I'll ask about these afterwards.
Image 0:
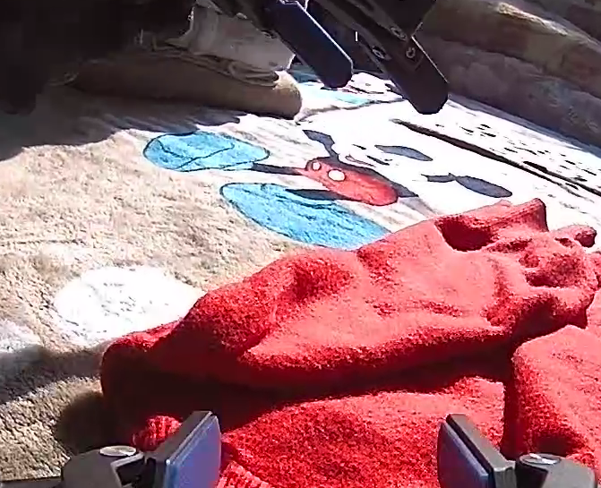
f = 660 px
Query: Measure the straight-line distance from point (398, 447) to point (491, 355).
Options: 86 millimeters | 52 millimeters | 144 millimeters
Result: 86 millimeters
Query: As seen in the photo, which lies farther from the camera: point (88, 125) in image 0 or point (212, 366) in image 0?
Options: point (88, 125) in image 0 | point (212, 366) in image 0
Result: point (88, 125) in image 0
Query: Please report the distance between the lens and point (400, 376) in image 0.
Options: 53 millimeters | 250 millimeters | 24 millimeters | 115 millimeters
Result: 250 millimeters
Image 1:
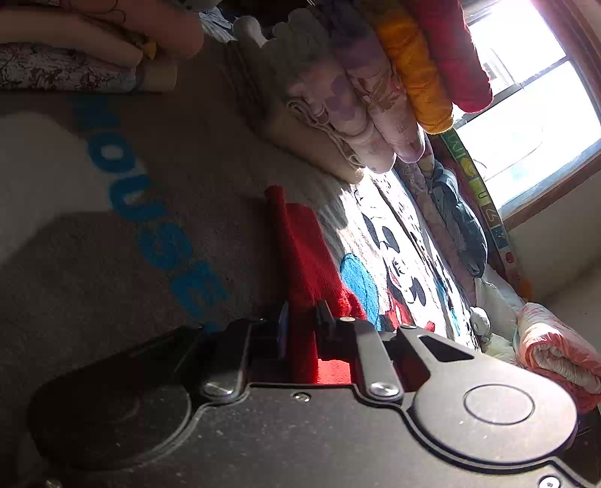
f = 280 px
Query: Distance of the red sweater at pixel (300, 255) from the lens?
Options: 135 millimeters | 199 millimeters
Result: 199 millimeters
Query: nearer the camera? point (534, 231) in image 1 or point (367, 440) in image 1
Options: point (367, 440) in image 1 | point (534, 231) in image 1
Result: point (367, 440) in image 1
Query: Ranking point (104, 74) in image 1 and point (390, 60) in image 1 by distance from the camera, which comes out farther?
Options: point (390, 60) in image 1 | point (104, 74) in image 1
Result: point (390, 60) in image 1
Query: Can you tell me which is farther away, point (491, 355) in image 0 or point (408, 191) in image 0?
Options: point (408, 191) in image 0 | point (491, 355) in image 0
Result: point (408, 191) in image 0
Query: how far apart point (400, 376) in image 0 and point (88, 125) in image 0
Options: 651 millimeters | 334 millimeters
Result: 334 millimeters
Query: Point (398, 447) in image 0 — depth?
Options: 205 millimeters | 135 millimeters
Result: 205 millimeters
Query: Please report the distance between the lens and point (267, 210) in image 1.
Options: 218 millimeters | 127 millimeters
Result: 218 millimeters
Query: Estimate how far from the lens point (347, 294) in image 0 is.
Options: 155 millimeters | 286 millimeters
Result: 286 millimeters
